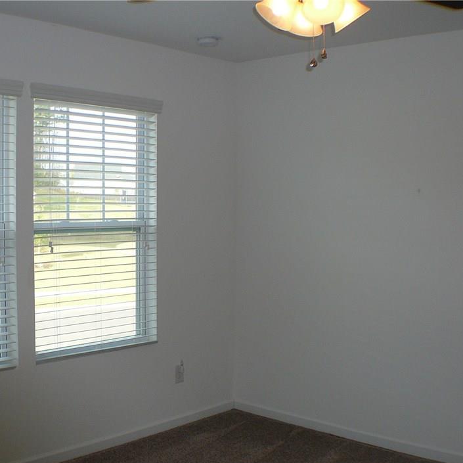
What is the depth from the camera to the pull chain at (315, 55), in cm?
308.0
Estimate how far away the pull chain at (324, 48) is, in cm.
308.0
